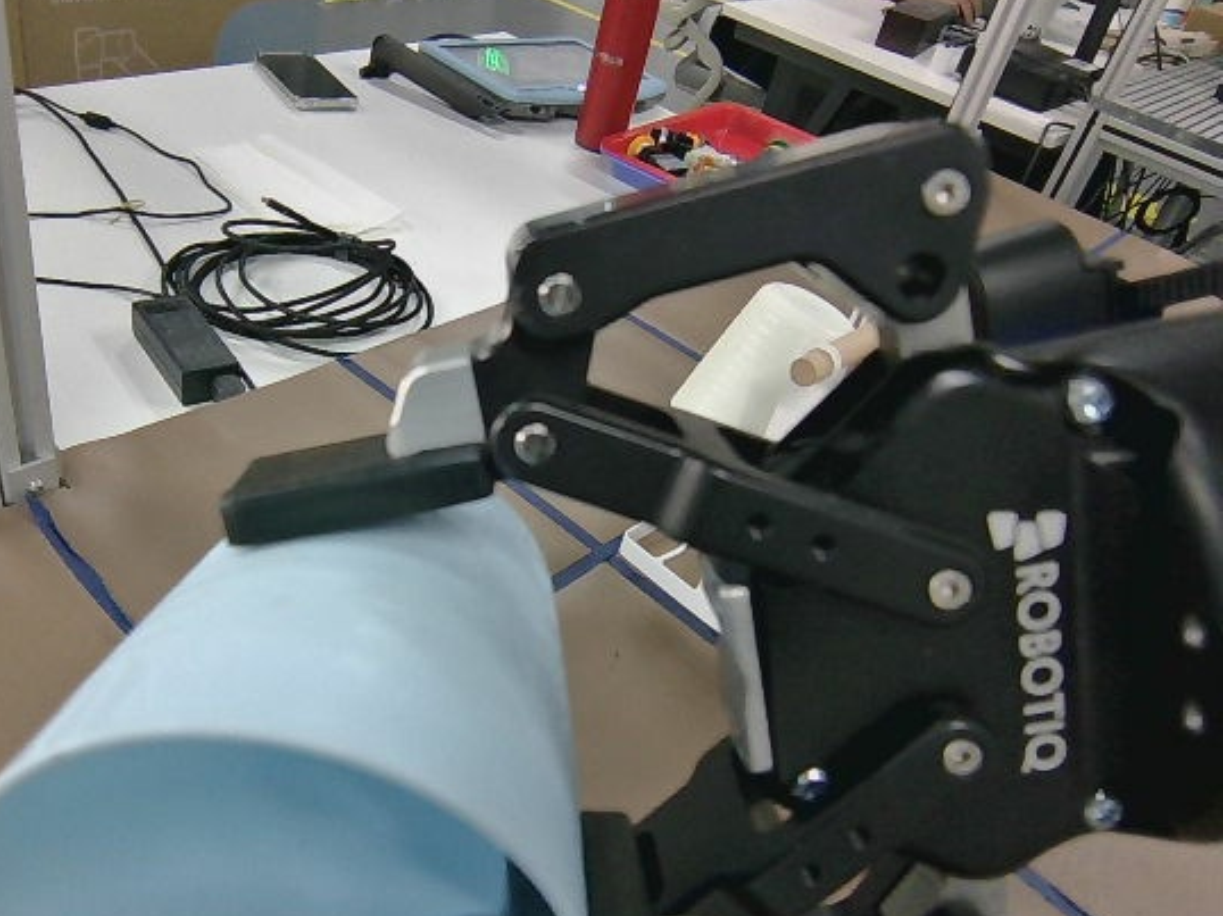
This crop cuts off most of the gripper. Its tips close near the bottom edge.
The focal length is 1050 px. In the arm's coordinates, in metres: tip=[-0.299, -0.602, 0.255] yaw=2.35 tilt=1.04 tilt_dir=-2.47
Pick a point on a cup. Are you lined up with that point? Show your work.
Cup: pixel (317, 723)
Spot straight below the gripper: below the image
Error right in the image ≈ -0.041 m
Error up in the image ≈ -0.013 m, after correcting for the viewing angle (in raw pixels, the point is above the landing spot)
Image right, in the arm's axes = (cos(yaw), sin(yaw)) = (cos(2.35), sin(2.35)) = (-0.703, 0.711)
Image up, in the arm's axes = (-sin(yaw), cos(yaw)) = (-0.711, -0.703)
Move = error right × image right + error up × image up = -0.041 × (-0.703, 0.711) + (-0.013) × (-0.711, -0.703) = (0.038, -0.020) m
Goal = tip + move = (-0.299, -0.602) + (0.038, -0.020) = (-0.261, -0.622) m
Length of the move = √(0.038² + (-0.020)²) = 0.043 m
Lined up (within 0.02 m)? 0.043 ≥ 0.02, so no
